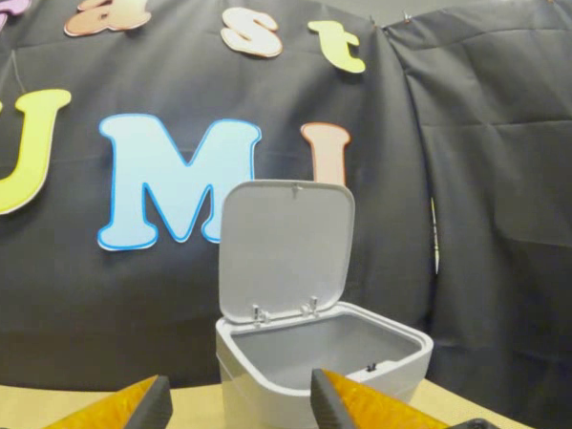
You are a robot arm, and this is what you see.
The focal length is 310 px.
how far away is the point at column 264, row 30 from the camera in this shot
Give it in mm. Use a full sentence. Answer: The point at column 264, row 30 is at a depth of 836 mm.
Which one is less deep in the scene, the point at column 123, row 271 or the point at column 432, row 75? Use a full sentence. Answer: In this photo, of the point at column 123, row 271 and the point at column 432, row 75, the one closer to the camera is the point at column 123, row 271.
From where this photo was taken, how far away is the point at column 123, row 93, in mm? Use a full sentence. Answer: Measured from the camera, the point at column 123, row 93 is 620 mm away.
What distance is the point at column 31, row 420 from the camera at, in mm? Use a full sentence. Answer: By my estimate, the point at column 31, row 420 is 334 mm from the camera.
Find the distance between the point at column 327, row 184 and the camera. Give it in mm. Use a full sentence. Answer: The point at column 327, row 184 appears at a camera distance of 465 mm.
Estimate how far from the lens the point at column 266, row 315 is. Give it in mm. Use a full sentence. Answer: The z-distance from the camera to the point at column 266, row 315 is 418 mm.
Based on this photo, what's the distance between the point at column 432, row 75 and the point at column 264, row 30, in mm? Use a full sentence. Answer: The actual distance between the point at column 432, row 75 and the point at column 264, row 30 is close to 728 mm.
